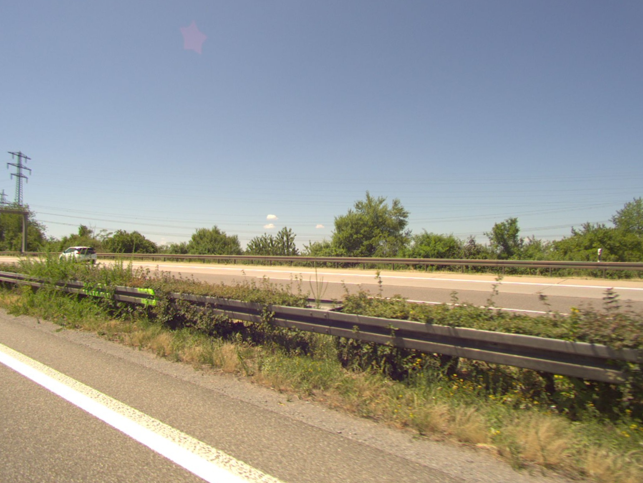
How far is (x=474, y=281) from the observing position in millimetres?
18172

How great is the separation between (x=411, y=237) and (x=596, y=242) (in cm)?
1646

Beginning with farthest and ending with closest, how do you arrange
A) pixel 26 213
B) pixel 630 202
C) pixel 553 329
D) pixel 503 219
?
pixel 26 213 > pixel 630 202 > pixel 503 219 > pixel 553 329

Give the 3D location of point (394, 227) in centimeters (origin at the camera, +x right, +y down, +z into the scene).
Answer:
(521, -98, 3068)

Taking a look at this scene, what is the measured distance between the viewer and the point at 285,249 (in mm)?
35481

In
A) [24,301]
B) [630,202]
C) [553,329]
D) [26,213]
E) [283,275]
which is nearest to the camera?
[553,329]

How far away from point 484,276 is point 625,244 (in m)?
24.0

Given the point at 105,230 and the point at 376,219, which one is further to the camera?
the point at 105,230

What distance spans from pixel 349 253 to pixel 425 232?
5885mm

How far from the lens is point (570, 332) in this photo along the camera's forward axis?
3.65m

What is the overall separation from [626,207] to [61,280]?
65668 mm

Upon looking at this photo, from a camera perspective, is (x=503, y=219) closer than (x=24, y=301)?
No

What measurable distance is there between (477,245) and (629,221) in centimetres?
4201

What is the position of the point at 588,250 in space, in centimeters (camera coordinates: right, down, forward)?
(2146, 72, 3572)

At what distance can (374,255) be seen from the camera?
3040 cm

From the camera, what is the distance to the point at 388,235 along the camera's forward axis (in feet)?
100

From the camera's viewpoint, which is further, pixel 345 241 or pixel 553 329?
pixel 345 241

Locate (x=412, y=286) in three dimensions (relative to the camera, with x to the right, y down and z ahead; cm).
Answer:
(336, 163, 1599)

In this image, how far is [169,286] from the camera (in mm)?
7165

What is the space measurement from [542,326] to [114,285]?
7477 millimetres

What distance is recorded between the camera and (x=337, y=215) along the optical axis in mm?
33720

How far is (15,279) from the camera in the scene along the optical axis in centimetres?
1210

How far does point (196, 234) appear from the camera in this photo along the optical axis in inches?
1658
